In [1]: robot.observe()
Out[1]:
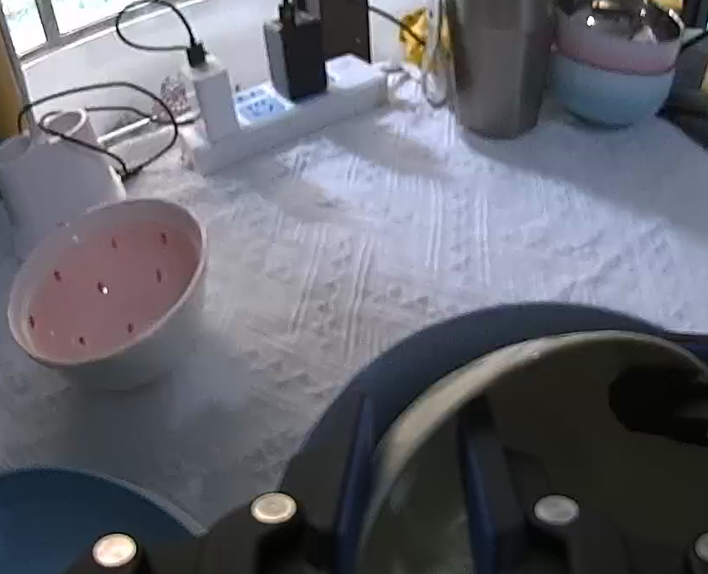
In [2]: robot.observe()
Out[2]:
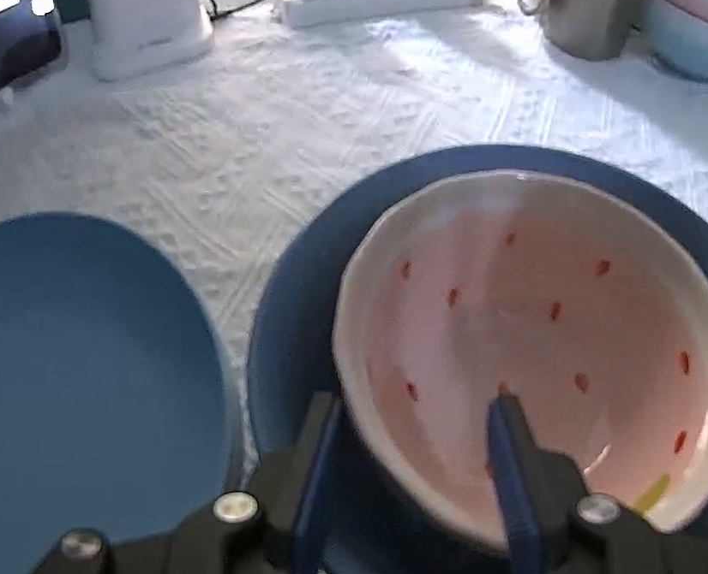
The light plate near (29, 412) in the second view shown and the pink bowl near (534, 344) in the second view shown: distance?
About 0.207 m, straight-line.

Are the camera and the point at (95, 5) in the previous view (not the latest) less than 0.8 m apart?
No.

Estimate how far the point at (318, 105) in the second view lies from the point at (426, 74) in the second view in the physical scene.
I get 0.084 m.

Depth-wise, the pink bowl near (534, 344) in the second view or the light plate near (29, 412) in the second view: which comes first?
The pink bowl.

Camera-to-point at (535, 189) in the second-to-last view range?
About 0.360 m from the camera.

